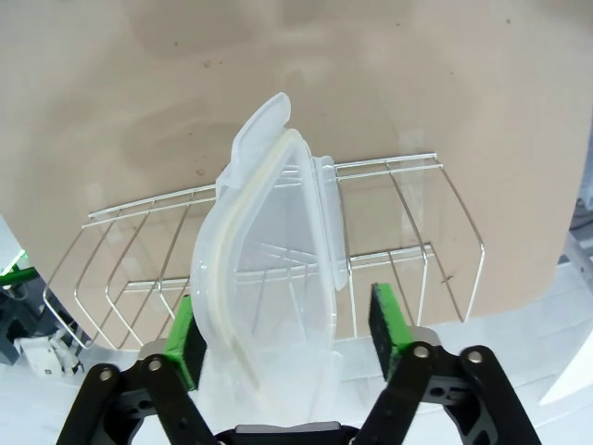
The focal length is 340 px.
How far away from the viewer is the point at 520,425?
63mm

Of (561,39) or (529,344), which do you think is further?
(529,344)

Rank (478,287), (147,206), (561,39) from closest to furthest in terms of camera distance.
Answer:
(561,39)
(147,206)
(478,287)

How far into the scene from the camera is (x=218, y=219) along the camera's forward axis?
4.12 inches

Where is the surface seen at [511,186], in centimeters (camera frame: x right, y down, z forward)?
(17.1, -3.4, 23.4)

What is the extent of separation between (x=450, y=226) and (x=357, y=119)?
118 mm

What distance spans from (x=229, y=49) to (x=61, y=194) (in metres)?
0.207

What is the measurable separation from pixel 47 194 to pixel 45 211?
23 millimetres

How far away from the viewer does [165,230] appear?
0.902 ft

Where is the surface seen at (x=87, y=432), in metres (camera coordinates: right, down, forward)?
(-0.057, 0.055, 0.065)

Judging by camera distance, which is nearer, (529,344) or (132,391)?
(132,391)

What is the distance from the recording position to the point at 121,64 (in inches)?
7.84

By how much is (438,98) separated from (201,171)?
179mm

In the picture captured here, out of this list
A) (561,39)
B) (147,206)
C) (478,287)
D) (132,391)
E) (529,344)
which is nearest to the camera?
(132,391)

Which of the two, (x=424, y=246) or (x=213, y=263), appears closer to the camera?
(x=213, y=263)

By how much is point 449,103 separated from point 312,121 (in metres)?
0.096

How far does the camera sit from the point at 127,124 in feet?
0.735

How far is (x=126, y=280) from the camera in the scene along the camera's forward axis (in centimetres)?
31.2

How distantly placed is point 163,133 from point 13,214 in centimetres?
22.9

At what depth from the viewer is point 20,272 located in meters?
0.456

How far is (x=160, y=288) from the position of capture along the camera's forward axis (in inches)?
12.03

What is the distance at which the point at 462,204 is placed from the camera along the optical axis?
246mm

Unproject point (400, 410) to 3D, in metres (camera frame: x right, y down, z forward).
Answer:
(0.026, 0.046, 0.074)
